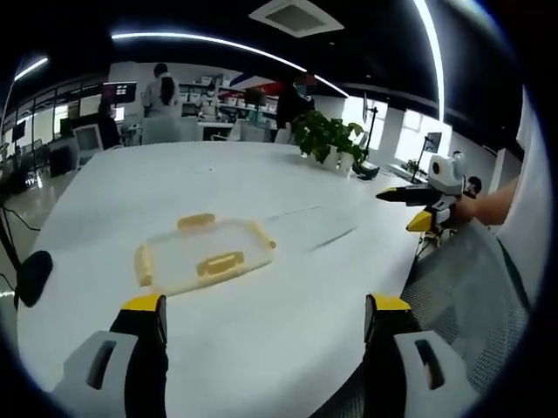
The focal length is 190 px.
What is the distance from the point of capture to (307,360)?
0.136 metres

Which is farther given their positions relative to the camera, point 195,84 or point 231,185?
point 195,84

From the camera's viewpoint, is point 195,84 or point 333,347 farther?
point 195,84

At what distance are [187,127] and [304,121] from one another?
1259 millimetres

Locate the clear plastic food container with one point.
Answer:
[202, 259]

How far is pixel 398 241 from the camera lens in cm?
37.1

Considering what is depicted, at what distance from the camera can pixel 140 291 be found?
16.1 centimetres

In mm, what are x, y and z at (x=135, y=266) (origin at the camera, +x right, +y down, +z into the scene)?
(-188, 74, 188)

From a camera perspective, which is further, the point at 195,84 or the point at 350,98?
the point at 350,98

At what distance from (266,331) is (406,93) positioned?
5.588 metres

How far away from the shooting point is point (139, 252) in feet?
0.691

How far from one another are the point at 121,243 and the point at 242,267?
0.659 ft

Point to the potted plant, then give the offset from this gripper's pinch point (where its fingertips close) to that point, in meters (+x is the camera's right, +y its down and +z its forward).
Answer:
[326,140], offset (0.245, -0.384, 0.683)

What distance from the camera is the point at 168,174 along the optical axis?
18.98 inches

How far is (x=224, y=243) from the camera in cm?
27.2

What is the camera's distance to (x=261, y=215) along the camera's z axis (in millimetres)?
367

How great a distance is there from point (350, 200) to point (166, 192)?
0.517 metres

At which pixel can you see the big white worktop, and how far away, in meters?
(288,183), 0.565 meters

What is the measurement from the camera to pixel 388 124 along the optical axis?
13.450ft

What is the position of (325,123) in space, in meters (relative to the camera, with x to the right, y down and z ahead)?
(0.243, -0.423, 0.796)
